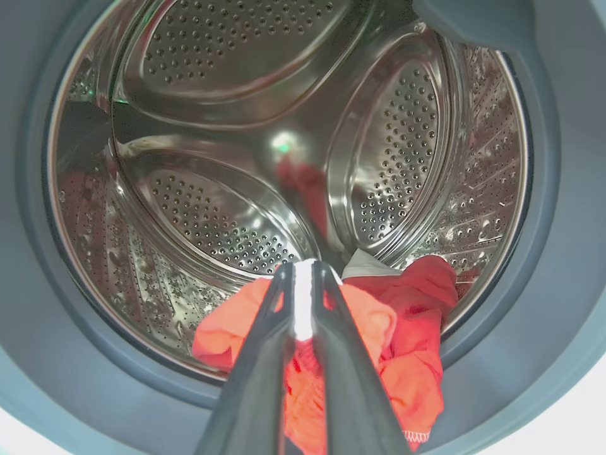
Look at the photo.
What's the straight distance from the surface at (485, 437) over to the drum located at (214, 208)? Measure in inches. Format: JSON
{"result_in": 14.7}

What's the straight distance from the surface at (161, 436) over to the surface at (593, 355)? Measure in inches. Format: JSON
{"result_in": 9.7}

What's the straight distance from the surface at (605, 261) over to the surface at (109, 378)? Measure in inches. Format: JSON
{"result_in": 10.8}

